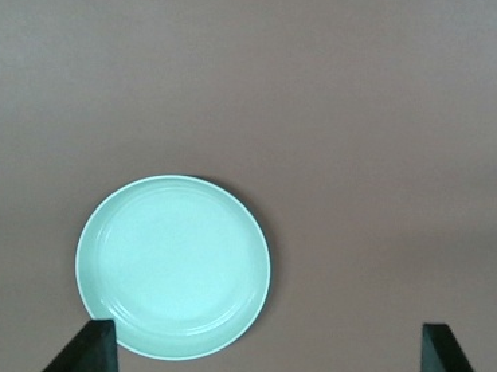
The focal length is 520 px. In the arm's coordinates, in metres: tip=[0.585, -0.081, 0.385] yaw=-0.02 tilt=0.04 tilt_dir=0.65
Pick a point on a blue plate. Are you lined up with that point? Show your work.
Blue plate: pixel (172, 258)
Where the gripper would land: (284, 168)
Gap right in the picture ≈ -0.121 m
Gap up in the picture ≈ -0.094 m
Picture right, in the arm's axes = (cos(yaw), sin(yaw)) = (cos(-0.02), sin(-0.02)) = (1.000, -0.020)
Picture up, in the arm's axes = (-sin(yaw), cos(yaw)) = (0.020, 1.000)
Move = gap right × picture right + gap up × picture up = -0.121 × (1.000, -0.020) + (-0.094) × (0.020, 1.000) = (-0.123, -0.092) m
Target = tip + move = (0.585, -0.081) + (-0.123, -0.092) = (0.462, -0.173) m
Distance to move = √((-0.123)² + (-0.092)²) = 0.154 m
Lined up (within 0.02 m)? 0.154 ≥ 0.02, so no
